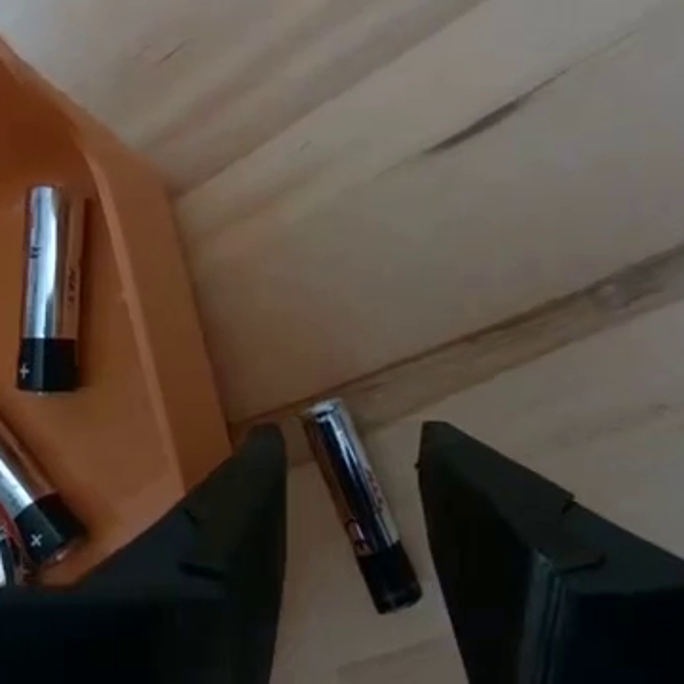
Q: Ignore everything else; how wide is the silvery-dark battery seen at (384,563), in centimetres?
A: approx. 1.0cm
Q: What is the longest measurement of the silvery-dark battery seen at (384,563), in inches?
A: approx. 1.8in
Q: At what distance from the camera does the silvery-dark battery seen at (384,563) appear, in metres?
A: approx. 0.128m
